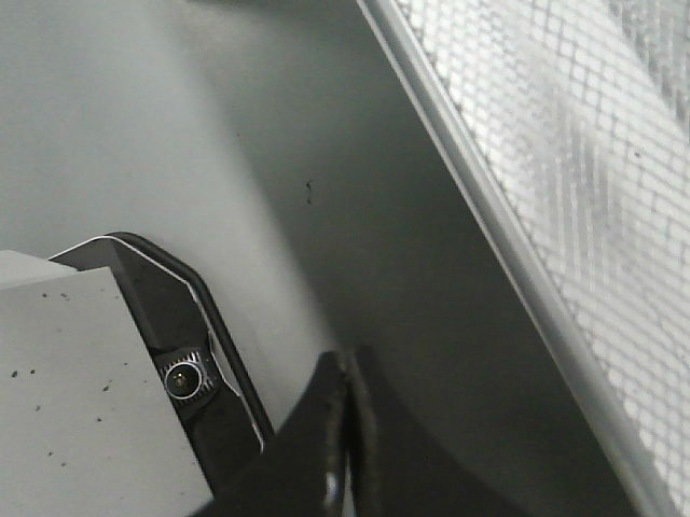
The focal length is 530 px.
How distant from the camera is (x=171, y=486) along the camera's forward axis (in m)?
0.655

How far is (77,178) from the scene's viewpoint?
0.994 m

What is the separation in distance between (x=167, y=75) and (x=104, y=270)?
0.436 m

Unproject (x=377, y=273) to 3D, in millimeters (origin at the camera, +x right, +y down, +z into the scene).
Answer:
(61, 46, 897)

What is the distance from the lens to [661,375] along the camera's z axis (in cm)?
20.2

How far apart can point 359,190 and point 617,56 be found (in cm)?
68.0

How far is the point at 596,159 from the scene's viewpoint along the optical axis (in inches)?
8.49

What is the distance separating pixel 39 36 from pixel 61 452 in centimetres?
86.4

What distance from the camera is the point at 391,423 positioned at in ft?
0.270

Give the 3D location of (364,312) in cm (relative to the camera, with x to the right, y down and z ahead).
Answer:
(4.0, 11.6, 91.8)

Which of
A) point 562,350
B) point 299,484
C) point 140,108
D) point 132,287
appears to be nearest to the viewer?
point 299,484

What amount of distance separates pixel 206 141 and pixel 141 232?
0.669 feet

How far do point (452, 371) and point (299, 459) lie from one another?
84.4cm

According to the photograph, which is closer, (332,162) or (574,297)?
(574,297)

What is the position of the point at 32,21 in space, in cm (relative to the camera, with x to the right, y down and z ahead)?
(-60.5, -44.1, 104.8)

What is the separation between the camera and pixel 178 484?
67.0 cm

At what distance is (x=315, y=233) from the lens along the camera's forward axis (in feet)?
3.121

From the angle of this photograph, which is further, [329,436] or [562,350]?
[562,350]

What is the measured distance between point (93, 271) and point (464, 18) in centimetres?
64.0

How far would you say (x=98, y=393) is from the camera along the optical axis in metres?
0.606

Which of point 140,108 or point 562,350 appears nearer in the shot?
point 562,350

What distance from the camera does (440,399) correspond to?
0.886 metres

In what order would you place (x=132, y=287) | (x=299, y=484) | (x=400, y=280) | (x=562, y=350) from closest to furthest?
1. (x=299, y=484)
2. (x=562, y=350)
3. (x=132, y=287)
4. (x=400, y=280)
